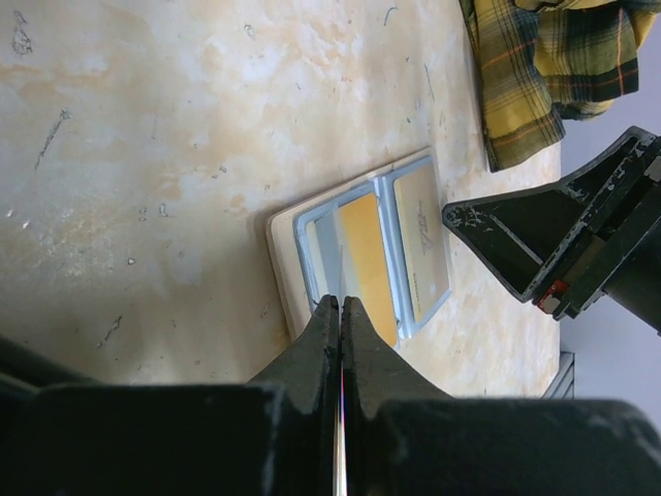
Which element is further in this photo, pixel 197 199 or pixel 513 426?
pixel 197 199

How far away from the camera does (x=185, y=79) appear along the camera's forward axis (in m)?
0.150

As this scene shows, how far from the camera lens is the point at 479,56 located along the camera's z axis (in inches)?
13.07

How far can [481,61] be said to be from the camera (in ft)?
1.078

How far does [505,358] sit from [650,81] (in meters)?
0.404

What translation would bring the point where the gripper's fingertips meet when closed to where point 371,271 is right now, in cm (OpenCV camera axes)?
(1.7, -0.8, 7.3)

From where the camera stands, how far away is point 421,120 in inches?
10.91

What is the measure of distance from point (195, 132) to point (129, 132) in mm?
24

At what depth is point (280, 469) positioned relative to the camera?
35 mm

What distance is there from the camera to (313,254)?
0.617ft

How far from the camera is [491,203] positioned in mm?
259

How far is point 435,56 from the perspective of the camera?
0.289m

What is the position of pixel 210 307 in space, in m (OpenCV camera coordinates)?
(-0.043, 0.021, 0.161)

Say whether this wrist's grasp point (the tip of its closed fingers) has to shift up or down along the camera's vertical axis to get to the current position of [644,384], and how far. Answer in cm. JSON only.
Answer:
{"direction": "down", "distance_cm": 17.3}

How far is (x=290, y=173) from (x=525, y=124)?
22.4 centimetres

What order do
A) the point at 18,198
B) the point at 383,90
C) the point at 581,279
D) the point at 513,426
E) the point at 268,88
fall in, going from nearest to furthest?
the point at 513,426, the point at 18,198, the point at 268,88, the point at 581,279, the point at 383,90

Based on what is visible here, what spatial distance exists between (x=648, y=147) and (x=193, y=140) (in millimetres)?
189

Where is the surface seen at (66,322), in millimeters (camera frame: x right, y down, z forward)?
(-73, 21, 124)

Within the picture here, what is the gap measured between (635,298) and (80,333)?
0.764ft

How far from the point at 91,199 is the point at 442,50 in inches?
9.87

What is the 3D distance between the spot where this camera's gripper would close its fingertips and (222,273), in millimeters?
47

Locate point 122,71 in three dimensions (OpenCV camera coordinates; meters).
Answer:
(-0.062, -0.052, 0.133)

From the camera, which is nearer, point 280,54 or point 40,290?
point 40,290

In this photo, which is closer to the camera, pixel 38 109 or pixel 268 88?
pixel 38 109

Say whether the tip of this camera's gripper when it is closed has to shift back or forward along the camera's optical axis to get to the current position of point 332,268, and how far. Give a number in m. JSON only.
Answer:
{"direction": "forward", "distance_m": 0.049}

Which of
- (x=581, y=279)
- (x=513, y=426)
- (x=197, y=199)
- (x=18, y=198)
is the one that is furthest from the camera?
(x=581, y=279)

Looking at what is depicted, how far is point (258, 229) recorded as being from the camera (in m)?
0.177
